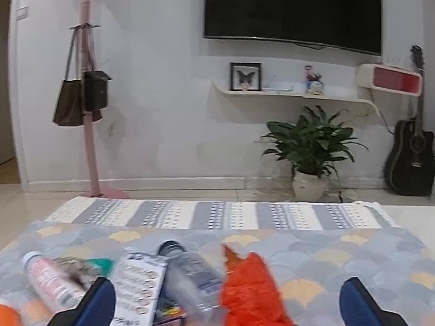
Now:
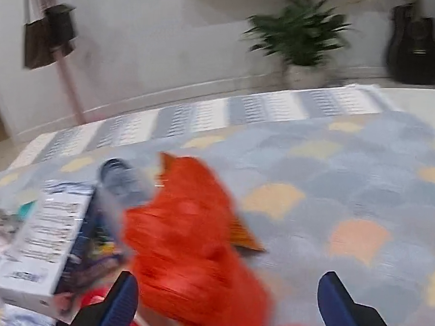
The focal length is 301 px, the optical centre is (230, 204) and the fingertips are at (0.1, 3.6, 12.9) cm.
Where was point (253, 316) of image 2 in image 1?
out of view
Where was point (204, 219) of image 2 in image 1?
[275, 297]
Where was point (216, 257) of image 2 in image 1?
[282, 322]
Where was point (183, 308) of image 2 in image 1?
out of view
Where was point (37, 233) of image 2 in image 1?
[122, 289]
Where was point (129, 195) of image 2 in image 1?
[198, 274]
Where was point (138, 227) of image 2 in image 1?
[239, 295]
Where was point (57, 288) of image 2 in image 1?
out of view
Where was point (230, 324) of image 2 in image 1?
out of view
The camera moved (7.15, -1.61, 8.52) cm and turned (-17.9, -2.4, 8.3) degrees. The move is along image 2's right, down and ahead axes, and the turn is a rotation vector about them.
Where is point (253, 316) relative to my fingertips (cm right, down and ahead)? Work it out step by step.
Match in image 1: out of view, so can't triangulate
Estimated depth ~ 17.1 cm
Right of the camera ~ 1.4 cm
Down from the camera ~ 6.7 cm
From the fingertips = (right, down, depth) - fingertips = (1.4, 6.7, 17.1) - (0.1, 3.6, 12.9) = (1.3, 3.1, 4.2) cm
Would closing now pinch that exact spot? no
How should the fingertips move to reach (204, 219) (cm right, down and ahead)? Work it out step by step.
Match in image 1: (275, 297)
Lens distortion: small
Corrected for the turn = (275, 297) rotated by (17.9, 2.4, -8.3) degrees = (292, 193)
Parallax in x = 292 - 204 = 88 px
Pixels from centre = 292 - 230 = 62 px
Depth = (focal length * move right - pixels from centre * move ahead) / parallax = (301 * 7.15 - 62 * 8.52) / 88 = (2152.15 - 528.24) / 88 = 1623.91 / 88 = 18.5 cm
Right of the camera = (x - centre x) * depth / focal length = (204 - 230) * 18.5 / 301 = -1.6 cm
Down from the camera = (y - centre y) * depth / focal length = (219 - 204) * 18.5 / 301 = 0.9 cm
From the fingertips = (right, down, depth) - fingertips = (-1.6, 0.9, 18.5) - (0.1, 3.6, 12.9) = (-1.7, -2.7, 5.6) cm
Would closing now pinch that exact spot? no
